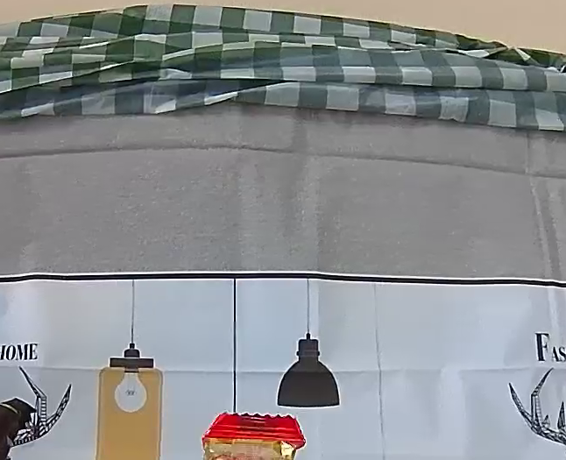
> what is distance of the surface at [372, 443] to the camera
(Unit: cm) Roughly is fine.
Its depth is about 58 centimeters.
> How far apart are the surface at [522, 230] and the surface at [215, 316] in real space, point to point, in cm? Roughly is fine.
About 34 centimeters, straight-line.
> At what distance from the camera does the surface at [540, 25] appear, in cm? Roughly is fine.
86 centimeters.
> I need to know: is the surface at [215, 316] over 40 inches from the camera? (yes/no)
no
